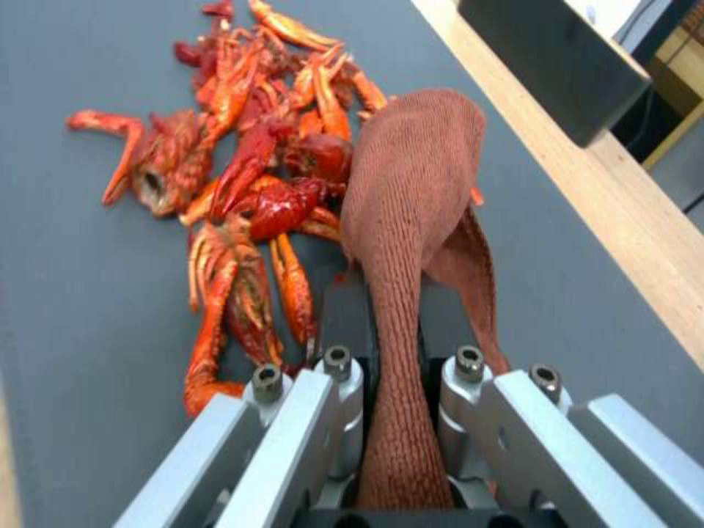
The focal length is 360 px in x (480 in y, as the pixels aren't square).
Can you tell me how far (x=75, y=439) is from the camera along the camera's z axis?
0.109 meters

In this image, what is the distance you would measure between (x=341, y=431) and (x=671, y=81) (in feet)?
7.439

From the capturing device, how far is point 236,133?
196 mm

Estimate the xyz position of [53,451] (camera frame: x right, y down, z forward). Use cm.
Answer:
(-8.9, 4.1, 10.6)

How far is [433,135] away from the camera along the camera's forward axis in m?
0.144

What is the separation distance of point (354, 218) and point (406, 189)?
2.1 cm

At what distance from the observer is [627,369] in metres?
0.254

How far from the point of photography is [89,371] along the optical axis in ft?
0.389

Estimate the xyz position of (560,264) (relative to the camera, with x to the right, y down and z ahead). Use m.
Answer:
(0.167, -0.001, 0.284)

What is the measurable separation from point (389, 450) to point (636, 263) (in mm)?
381

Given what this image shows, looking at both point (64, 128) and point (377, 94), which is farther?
point (377, 94)

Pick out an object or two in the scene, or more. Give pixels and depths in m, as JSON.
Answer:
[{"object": "cloth", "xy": [411, 213], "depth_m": 0.125}]

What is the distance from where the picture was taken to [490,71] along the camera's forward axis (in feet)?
1.423

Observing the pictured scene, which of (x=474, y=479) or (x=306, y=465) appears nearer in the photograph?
(x=306, y=465)

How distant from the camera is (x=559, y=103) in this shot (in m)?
0.442

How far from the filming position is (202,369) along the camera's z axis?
12.6cm

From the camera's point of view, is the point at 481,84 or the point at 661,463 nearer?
the point at 661,463
